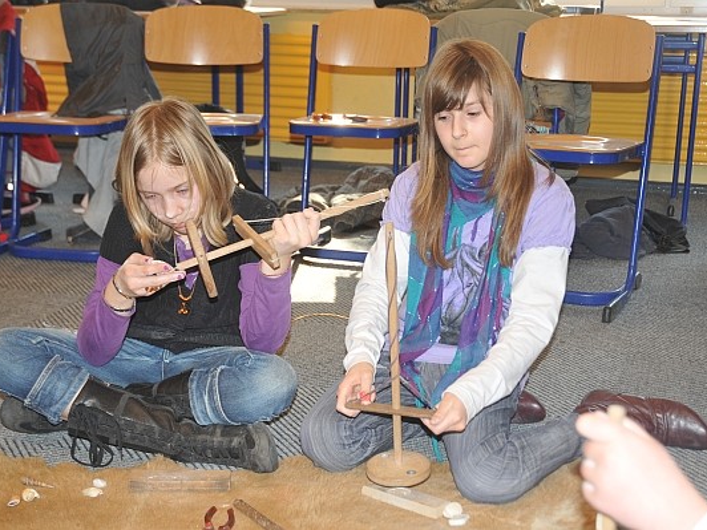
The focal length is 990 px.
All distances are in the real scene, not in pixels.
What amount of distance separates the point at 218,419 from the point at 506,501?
45 centimetres

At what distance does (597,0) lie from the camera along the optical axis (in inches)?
140

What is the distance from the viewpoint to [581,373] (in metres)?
1.83

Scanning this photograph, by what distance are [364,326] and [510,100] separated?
1.24ft

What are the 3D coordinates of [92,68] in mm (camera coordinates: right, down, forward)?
(-726, -547, 2765)

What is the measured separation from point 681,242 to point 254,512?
1.87m

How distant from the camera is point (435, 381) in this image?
145cm

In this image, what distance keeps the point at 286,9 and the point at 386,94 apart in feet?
1.66

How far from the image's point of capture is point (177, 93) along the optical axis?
4076 mm

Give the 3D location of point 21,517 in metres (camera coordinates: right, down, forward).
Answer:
(-0.43, 0.33, 1.30)

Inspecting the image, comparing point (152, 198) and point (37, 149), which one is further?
point (37, 149)

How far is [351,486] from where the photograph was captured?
1386mm

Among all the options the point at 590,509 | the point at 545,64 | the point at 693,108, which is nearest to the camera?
the point at 590,509

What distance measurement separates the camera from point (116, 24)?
277 cm

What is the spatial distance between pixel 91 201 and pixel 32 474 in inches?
58.7

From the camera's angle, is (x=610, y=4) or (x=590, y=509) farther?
(x=610, y=4)

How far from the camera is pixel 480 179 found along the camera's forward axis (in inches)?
56.0

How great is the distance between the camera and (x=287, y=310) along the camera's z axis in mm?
1466

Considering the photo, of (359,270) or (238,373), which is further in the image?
(359,270)

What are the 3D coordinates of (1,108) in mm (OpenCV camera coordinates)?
(-1056, -471, 2992)

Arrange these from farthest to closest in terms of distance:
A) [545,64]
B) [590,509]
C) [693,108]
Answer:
[693,108] → [545,64] → [590,509]

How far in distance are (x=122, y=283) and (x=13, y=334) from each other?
11.0 inches

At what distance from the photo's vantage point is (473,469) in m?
1.33
